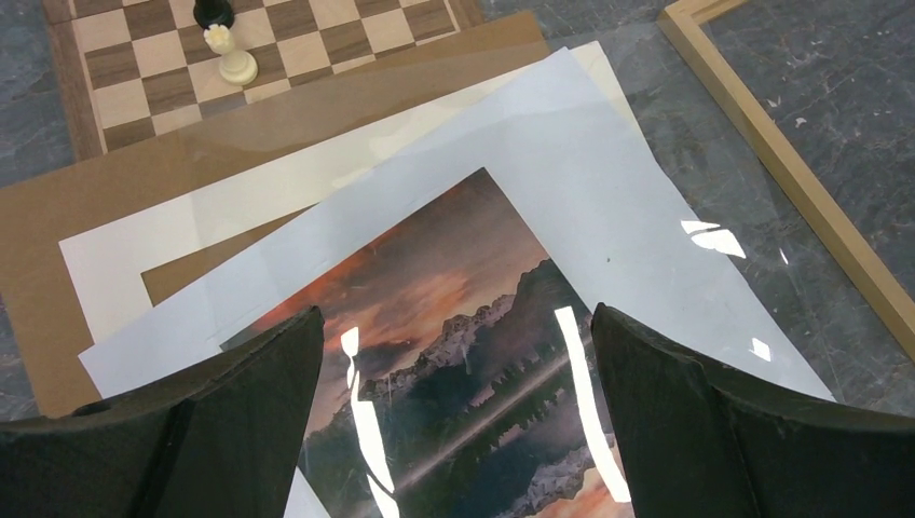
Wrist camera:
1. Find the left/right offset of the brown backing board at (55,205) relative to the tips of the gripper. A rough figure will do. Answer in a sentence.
Measured left/right from the fingertips, the brown backing board at (55,205) sits 25 cm to the left.
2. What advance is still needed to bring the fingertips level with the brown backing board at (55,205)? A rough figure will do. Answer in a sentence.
The axial distance from the jaws to the brown backing board at (55,205) is 13 cm.
